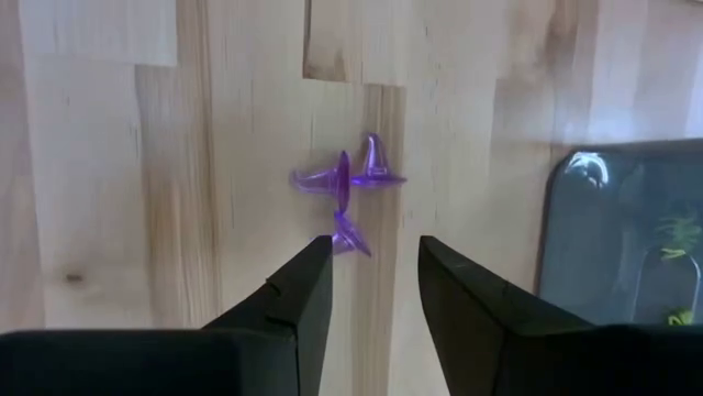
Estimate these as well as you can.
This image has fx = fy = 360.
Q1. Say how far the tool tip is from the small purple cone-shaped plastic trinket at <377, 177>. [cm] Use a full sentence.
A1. Distance from the claw tips to the small purple cone-shaped plastic trinket at <377, 177> is estimated at 4.7 cm.

